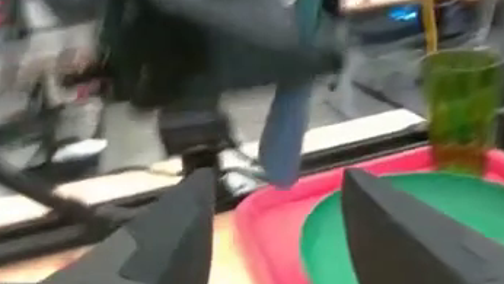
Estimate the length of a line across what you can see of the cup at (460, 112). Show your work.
Real size: about 7.2 cm
Edges: (428, 112), (495, 112)
Apparent size = 495 - 428 = 67 px
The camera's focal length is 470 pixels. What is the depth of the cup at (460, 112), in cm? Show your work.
Distance from the camera = focal length * real size / apparent size = 470 * 7.2 / 67 = 50.5 cm
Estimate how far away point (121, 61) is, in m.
0.168
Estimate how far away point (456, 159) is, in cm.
55.8
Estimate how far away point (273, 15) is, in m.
0.141
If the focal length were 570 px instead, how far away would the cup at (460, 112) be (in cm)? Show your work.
Distance from the camera = focal length * real size / apparent size = 570 * 7.2 / 67 = 61.3 cm
